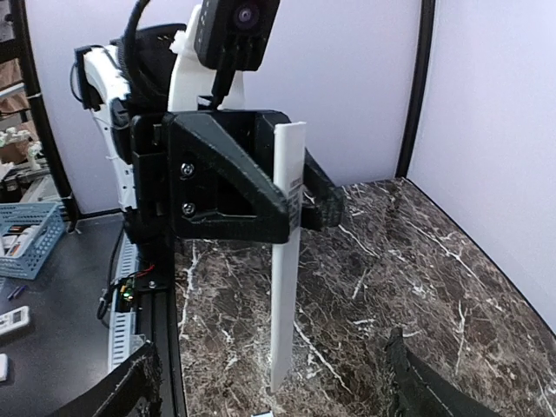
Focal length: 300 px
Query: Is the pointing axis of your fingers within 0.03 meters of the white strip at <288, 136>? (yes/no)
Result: No
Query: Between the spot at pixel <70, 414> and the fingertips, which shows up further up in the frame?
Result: The fingertips are further up in the frame.
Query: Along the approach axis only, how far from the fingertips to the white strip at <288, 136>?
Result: 0.052 meters in the pointing direction.
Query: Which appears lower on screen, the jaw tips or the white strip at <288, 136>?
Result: The jaw tips are lower in the image.
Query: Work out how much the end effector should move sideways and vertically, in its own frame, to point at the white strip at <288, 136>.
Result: Go 0.007 meters right and 0.064 meters up.
